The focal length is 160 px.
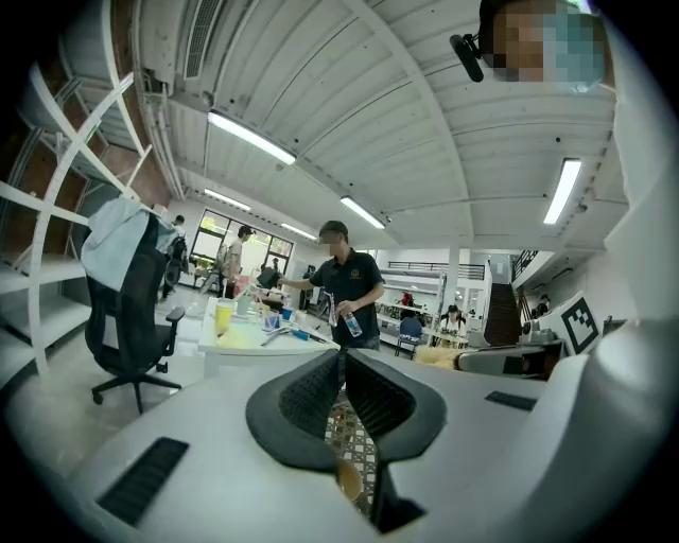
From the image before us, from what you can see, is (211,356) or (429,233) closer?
(211,356)

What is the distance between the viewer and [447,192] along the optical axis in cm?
213.2

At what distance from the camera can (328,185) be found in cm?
254.5

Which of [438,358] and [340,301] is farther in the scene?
[340,301]

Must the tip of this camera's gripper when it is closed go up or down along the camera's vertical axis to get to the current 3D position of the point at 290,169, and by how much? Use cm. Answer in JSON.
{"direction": "up", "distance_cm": 185.0}

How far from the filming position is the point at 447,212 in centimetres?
261.1

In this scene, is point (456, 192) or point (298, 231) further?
point (298, 231)

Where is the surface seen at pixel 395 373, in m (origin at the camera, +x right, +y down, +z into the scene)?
(0.027, 0.050, 0.068)

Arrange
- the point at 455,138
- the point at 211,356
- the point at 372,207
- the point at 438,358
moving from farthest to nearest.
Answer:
the point at 372,207
the point at 455,138
the point at 211,356
the point at 438,358

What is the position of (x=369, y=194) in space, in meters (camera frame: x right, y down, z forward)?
(0.553, -1.432, 2.814)

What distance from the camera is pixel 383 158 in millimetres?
1907

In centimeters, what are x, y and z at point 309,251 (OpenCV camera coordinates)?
(-109.8, -66.4, 557.3)

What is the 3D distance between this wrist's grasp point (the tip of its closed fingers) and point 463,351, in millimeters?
155

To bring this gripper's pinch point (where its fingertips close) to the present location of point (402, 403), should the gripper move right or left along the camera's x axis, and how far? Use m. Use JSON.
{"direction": "right", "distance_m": 0.020}

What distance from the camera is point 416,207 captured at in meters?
2.718

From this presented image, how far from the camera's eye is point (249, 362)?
479 millimetres

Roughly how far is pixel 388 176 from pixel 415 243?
2323 mm

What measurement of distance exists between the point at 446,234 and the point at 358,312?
361.5 centimetres

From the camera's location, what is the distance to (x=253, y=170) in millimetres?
2619

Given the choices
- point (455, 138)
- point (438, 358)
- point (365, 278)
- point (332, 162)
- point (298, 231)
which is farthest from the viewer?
point (298, 231)

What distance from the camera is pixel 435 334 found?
7.068 feet

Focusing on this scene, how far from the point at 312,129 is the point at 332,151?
421 mm

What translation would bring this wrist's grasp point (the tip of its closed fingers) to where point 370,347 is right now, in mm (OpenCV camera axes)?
(198, 466, 898)

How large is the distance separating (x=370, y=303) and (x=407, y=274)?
3.090m

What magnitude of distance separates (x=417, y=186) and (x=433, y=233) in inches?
69.56

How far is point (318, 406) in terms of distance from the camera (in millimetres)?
73

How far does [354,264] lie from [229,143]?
295.1 cm
